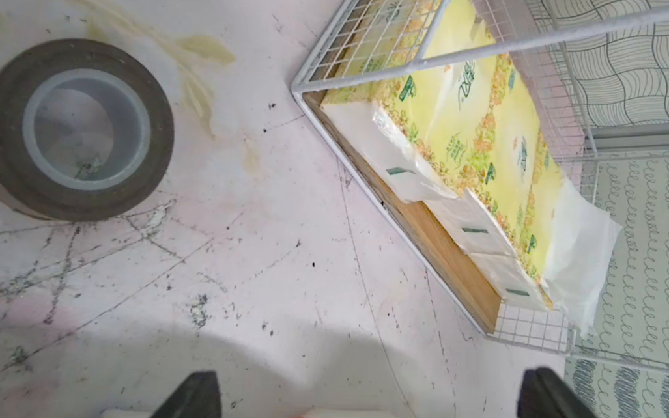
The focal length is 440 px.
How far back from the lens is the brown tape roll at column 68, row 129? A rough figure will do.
16 cm
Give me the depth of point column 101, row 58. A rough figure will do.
15 cm
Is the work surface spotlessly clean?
No, it has stains, scratches and dark specks.
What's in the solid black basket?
The basket is actually white wire, and it holds yellow and white packs.
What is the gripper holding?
Nothing that can be seen
